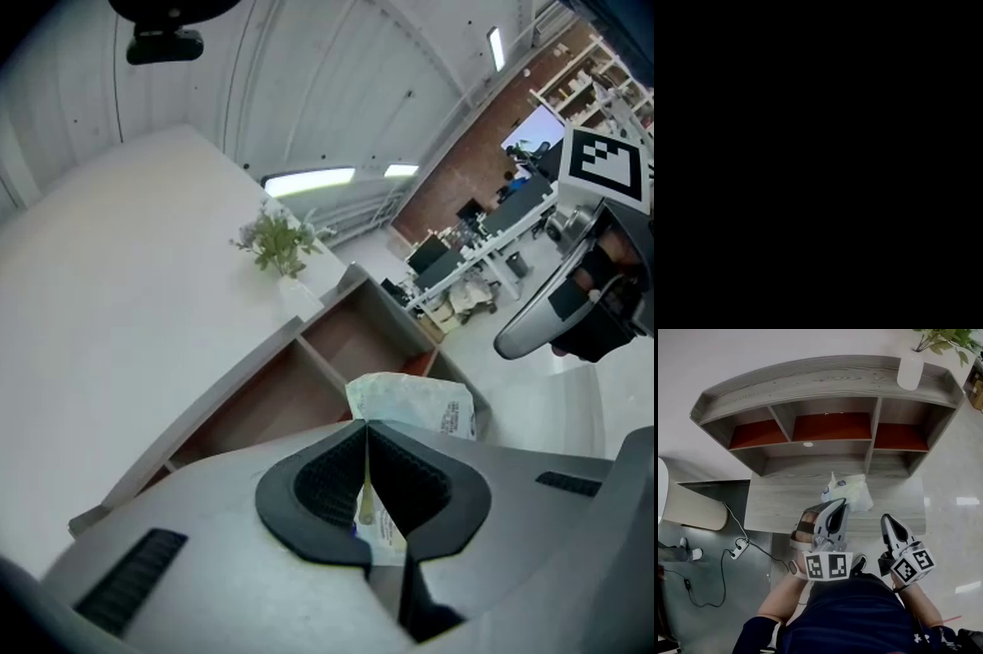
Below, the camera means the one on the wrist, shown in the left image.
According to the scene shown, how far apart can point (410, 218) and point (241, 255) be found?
4.82 meters

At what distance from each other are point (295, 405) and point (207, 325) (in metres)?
0.29

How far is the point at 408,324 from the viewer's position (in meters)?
0.49

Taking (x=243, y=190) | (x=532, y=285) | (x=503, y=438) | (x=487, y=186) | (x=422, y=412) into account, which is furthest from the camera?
(x=487, y=186)

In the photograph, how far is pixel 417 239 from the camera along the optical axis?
4175mm

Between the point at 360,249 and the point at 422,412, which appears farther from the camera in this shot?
the point at 360,249

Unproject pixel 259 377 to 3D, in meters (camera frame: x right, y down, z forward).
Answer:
(-0.143, 0.106, 0.400)

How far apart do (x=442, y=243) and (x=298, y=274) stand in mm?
2251

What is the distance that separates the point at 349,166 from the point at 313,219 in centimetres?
119.1

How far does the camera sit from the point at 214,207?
592mm

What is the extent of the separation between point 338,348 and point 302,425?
0.22 metres

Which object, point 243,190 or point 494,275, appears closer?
point 243,190

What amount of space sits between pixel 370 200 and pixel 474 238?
2.46 meters

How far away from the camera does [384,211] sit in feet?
12.83

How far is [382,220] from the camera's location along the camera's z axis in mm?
3971

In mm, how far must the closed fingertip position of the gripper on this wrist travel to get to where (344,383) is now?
255

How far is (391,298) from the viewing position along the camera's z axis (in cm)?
48.5

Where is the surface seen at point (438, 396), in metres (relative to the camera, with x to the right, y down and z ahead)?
(0.073, 0.047, 0.110)

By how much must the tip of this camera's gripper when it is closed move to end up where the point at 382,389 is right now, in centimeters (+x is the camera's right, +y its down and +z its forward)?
(0.6, -1.5, 0.3)

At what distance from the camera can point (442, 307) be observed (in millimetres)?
2489

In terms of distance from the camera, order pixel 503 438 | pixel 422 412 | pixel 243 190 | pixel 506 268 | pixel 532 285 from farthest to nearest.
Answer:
pixel 506 268
pixel 532 285
pixel 243 190
pixel 503 438
pixel 422 412

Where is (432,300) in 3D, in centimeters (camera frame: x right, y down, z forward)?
(154.5, -39.4, 255.8)

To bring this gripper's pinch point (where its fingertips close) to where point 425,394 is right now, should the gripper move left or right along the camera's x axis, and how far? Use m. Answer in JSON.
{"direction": "right", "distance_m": 0.036}

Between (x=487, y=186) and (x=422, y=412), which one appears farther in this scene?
(x=487, y=186)

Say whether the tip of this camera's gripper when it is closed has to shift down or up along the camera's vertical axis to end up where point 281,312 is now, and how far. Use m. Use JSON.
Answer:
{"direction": "up", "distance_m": 0.092}

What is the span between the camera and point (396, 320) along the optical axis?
20.36 inches

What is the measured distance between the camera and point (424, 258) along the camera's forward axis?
2251 mm
